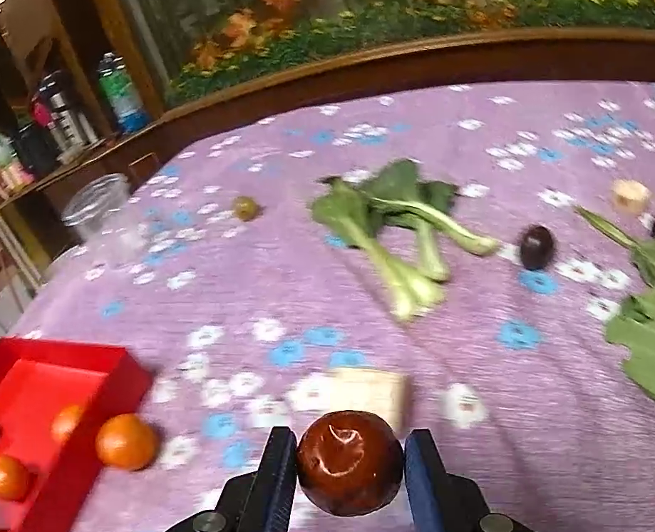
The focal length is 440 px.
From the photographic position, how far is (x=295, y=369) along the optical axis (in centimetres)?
24.1

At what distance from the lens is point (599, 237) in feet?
0.83

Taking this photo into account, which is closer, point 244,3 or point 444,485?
point 444,485

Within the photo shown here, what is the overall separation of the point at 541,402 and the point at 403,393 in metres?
0.07

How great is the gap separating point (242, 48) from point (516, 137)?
1.11 m

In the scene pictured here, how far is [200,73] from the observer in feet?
4.41

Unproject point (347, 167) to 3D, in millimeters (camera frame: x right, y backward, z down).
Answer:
(20, -446, -102)

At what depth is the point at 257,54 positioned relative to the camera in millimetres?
1261

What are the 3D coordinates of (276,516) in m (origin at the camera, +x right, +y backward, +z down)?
(-0.011, -0.081, 0.052)

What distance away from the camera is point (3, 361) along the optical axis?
1.145 ft

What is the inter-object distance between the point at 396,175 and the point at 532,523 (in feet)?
0.90

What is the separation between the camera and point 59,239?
77.61 inches

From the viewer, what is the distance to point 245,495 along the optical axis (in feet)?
0.28

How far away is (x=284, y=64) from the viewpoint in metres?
1.25

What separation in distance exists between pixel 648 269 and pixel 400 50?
42.13 inches

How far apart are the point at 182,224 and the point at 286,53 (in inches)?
38.88

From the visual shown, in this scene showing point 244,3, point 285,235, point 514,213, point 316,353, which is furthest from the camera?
point 244,3

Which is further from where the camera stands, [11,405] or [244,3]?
[244,3]

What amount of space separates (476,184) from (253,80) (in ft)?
3.69

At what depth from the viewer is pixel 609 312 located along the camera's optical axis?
20.3 cm

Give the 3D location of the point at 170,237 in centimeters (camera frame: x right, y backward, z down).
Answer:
(-16.9, -45.4, -3.4)

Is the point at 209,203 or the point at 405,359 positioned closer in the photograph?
the point at 405,359

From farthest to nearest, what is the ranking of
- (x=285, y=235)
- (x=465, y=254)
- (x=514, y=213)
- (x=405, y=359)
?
(x=285, y=235), (x=514, y=213), (x=465, y=254), (x=405, y=359)
